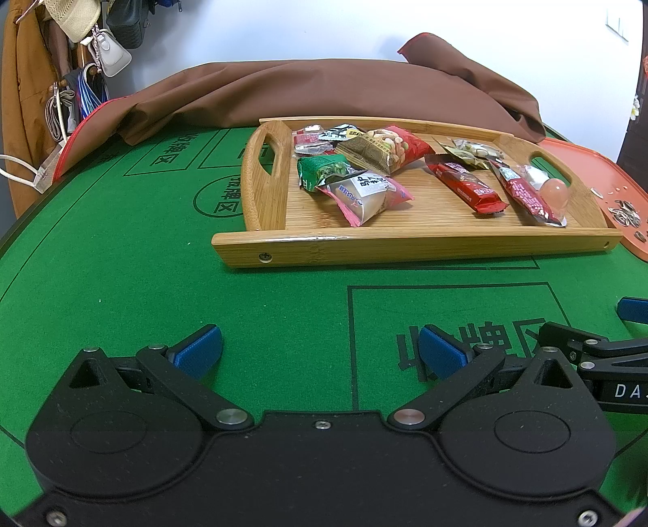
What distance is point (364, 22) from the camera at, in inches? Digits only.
27.4
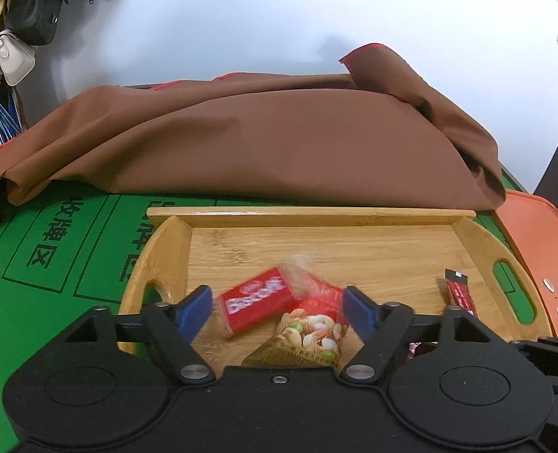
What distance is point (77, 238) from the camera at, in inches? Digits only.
9.3
